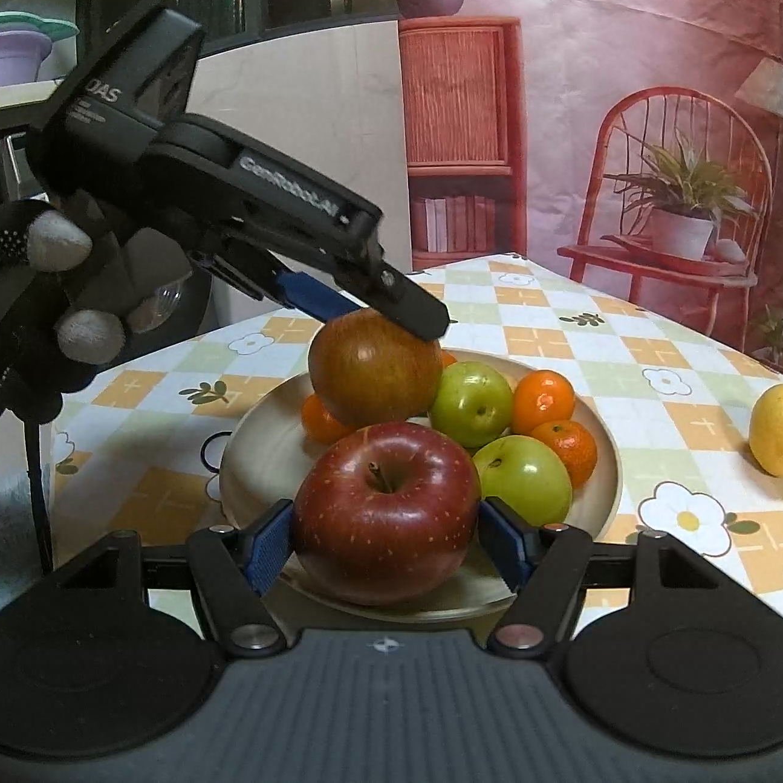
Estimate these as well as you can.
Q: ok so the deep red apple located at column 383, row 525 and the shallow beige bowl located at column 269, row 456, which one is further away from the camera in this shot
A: The shallow beige bowl
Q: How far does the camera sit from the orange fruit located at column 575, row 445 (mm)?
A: 195 mm
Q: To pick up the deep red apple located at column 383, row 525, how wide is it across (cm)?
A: 5.0 cm
